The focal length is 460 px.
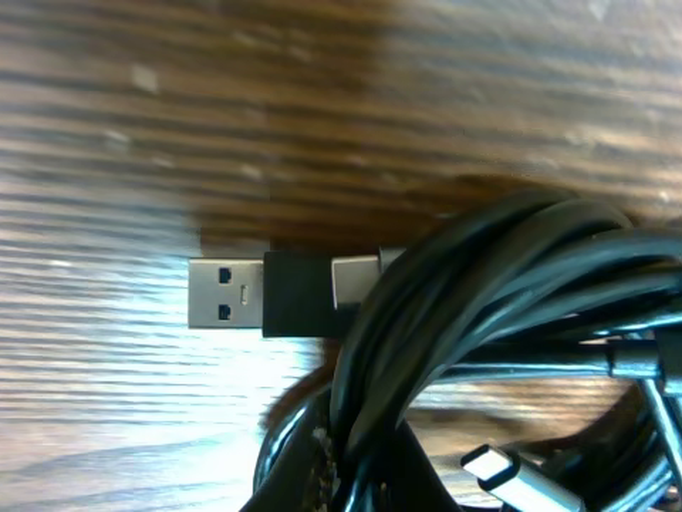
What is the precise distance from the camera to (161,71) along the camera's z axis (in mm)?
66

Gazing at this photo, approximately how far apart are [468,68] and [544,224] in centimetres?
2.8

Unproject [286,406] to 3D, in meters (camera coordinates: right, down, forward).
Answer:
(-0.013, 0.035, 0.108)

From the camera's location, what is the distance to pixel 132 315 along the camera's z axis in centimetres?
9.0

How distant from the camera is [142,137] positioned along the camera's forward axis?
0.071 m

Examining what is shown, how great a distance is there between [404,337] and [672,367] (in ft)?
0.167

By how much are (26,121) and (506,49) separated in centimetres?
7.1

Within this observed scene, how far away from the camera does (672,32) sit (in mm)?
65

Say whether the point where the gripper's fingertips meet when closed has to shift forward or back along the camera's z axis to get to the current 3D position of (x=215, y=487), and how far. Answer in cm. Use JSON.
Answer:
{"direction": "forward", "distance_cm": 3.0}

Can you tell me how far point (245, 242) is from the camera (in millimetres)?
82

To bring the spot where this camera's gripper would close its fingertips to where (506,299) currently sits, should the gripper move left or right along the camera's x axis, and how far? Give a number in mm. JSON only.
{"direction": "right", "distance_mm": 25}

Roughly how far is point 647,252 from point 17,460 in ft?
0.475

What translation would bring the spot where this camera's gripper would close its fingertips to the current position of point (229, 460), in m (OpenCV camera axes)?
(-0.032, 0.018, 0.023)

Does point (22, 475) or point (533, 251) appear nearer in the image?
point (533, 251)

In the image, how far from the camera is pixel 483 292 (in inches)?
2.97

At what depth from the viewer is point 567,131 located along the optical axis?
73 millimetres

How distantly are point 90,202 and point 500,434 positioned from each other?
0.108m

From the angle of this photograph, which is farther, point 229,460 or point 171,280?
point 229,460

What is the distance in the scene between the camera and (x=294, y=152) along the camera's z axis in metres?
0.073

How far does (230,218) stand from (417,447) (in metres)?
0.048

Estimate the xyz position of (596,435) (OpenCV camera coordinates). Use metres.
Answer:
(0.068, 0.048, 0.119)

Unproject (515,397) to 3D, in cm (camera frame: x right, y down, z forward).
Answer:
(4.2, 3.4, 11.0)

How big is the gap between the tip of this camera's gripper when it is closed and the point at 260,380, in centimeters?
2.3

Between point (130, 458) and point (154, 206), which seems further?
point (130, 458)

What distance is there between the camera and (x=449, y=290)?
79 millimetres
